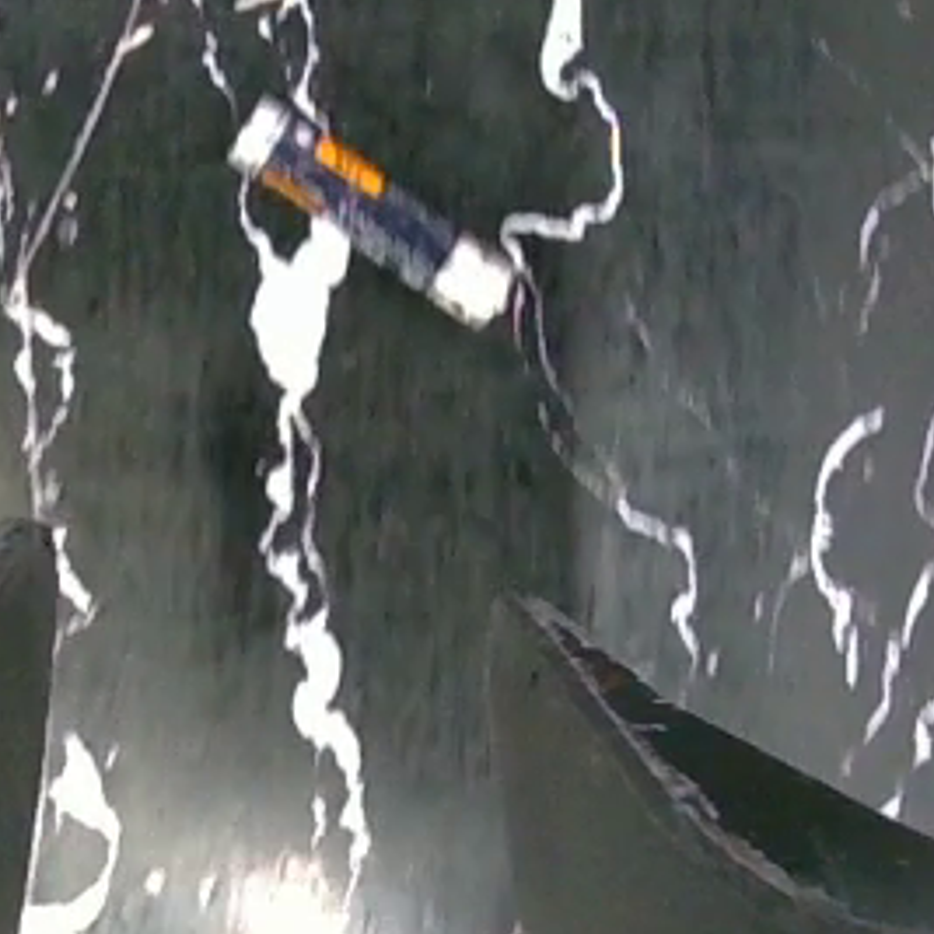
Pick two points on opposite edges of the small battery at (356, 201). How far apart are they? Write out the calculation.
Real size ≈ 4.4 cm
Edges: (247, 127), (504, 302)
Size in pixels = √((504 − 247)² + (302 − 127)²) = 311 px
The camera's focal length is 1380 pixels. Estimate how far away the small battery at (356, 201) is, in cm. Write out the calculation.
Distance = focal length × real size ÷ size in pixels = 1380 × 4.4 ÷ 311 = 19.5 cm
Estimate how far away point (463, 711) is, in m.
0.207
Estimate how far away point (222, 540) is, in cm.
20.2
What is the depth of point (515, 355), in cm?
19.8
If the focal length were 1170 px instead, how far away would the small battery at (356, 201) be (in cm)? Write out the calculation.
Distance = focal length × real size ÷ size in pixels = 1170 × 4.4 ÷ 311 = 16.6 cm
